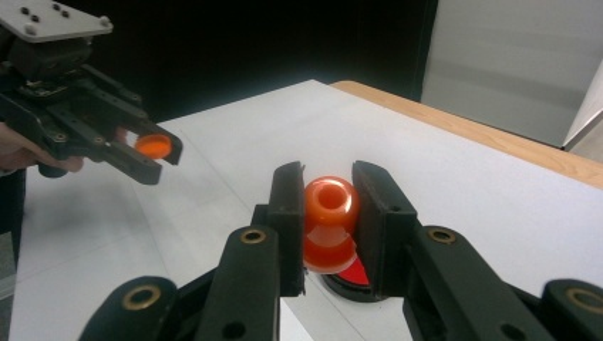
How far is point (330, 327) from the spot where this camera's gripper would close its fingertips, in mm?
143

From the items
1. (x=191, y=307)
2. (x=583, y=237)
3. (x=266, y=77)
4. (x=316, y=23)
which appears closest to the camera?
(x=191, y=307)

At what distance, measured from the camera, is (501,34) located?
55.65 inches

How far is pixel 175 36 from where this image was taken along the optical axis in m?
0.732

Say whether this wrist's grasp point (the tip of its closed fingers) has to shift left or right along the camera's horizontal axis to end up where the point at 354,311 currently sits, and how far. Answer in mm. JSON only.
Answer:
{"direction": "right", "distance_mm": 30}

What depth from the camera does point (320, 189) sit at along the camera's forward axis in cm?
9.5

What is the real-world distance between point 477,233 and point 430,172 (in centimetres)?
9.8

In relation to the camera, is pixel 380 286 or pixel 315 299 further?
pixel 315 299

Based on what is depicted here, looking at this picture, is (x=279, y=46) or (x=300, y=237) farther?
(x=279, y=46)

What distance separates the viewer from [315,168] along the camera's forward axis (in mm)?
376

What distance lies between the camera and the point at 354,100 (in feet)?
1.791

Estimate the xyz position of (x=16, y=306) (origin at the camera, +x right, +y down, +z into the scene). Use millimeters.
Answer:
(-221, 106, 239)

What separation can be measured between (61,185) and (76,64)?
0.212 m

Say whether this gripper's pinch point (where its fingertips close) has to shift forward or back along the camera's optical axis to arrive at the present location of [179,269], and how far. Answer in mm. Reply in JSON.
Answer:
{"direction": "forward", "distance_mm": 148}

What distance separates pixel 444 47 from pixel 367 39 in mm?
565

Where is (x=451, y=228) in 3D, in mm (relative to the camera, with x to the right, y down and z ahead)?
(138, 53, 282)

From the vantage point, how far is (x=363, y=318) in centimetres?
21.6

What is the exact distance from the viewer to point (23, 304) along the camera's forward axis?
0.787 ft

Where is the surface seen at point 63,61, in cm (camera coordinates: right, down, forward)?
(-16.5, -7.5, 21.3)

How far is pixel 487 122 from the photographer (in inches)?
63.48

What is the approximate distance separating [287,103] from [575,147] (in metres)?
1.738

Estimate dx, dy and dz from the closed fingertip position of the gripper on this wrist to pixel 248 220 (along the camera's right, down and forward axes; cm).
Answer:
(-6.1, 4.4, 19.3)

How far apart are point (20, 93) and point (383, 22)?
1.390 m

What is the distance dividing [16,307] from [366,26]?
134.1cm

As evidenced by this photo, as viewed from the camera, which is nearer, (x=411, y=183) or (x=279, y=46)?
(x=411, y=183)

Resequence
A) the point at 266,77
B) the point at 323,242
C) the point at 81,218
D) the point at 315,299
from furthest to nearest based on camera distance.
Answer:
the point at 266,77 > the point at 81,218 > the point at 315,299 > the point at 323,242

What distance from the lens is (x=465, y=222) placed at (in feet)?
0.940
